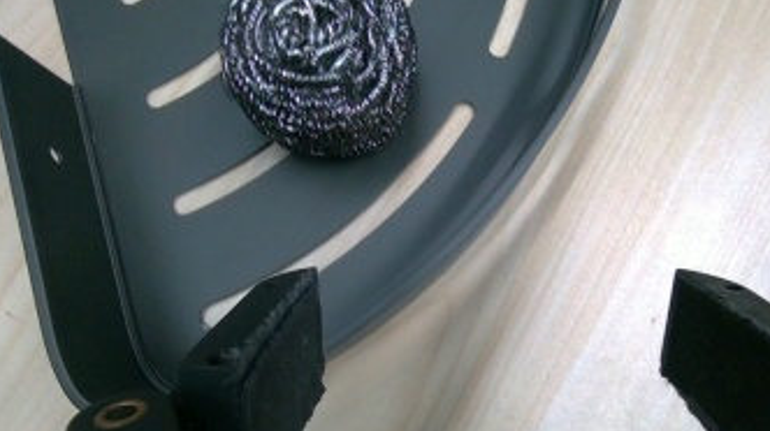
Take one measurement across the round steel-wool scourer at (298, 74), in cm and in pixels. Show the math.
Actual span ≈ 5.5 cm
Endpoints: (223, 74), (413, 74)
Span in pixels = 413 - 223 = 190 px
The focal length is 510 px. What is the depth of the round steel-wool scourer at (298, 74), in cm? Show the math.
Distance from the camera = focal length * actual span / span in pixels = 510 * 5.5 / 190 = 14.8 cm
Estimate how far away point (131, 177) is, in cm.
17.4
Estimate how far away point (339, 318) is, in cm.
16.9
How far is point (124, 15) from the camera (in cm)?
18.2
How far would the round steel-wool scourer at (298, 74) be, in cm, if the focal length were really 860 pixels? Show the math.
Distance from the camera = focal length * actual span / span in pixels = 860 * 5.5 / 190 = 24.9 cm
